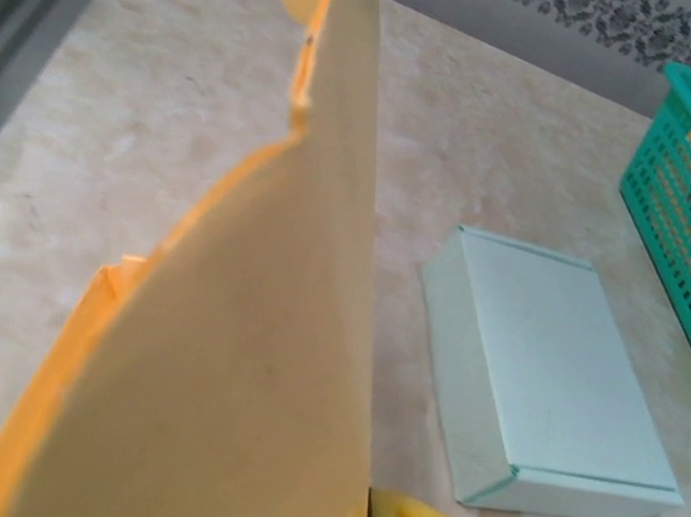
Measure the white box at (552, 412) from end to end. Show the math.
Real size ≈ 15.4 cm
Edges: (520, 243), (572, 516)
Apparent size = √((572 − 520)² + (516 − 243)²) = 278 px
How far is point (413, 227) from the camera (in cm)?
37.6
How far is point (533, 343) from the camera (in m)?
0.292
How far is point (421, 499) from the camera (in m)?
0.268
